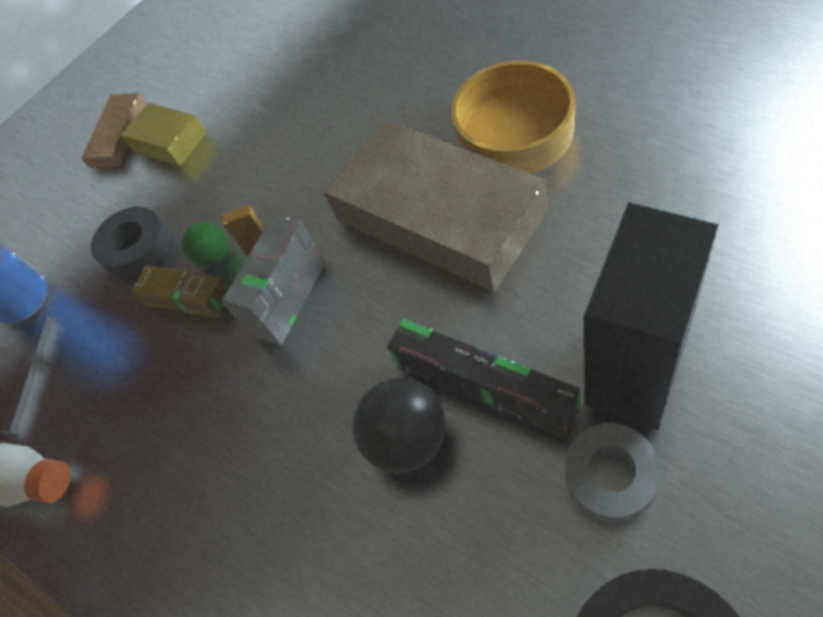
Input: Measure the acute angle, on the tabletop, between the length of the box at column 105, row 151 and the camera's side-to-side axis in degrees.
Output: 84
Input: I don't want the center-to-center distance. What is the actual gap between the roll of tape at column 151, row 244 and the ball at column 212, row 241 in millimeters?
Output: 32
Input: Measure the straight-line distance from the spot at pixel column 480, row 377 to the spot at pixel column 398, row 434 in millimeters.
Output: 73
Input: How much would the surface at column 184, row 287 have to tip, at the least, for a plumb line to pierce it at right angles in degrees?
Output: 0
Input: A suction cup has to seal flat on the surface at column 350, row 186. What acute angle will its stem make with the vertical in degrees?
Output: 0
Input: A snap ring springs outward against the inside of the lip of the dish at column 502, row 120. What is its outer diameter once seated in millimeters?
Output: 105
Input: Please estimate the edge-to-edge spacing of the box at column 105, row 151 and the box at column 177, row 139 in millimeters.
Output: 10
